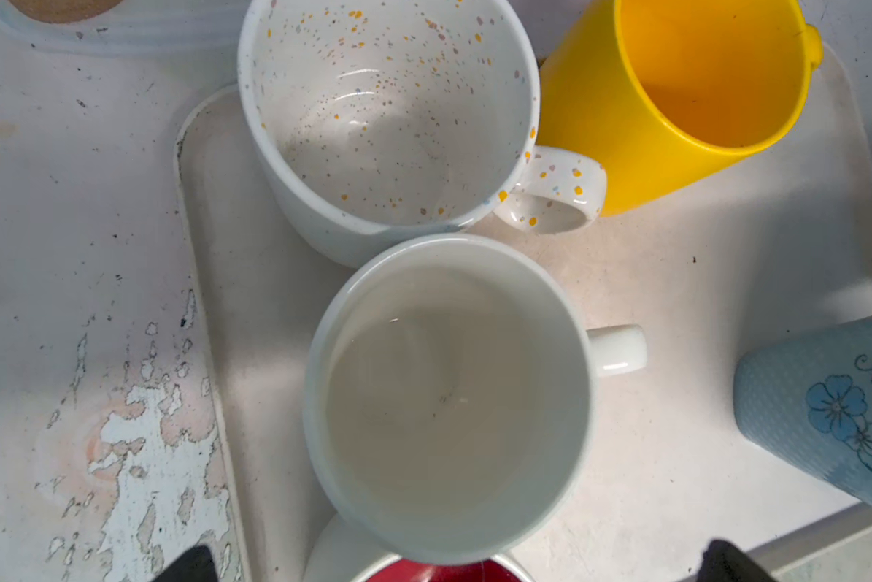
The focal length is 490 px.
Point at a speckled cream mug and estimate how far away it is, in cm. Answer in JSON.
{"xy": [388, 65], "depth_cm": 20.8}
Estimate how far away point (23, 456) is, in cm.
19.1
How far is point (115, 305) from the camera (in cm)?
20.4
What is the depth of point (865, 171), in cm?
31.2
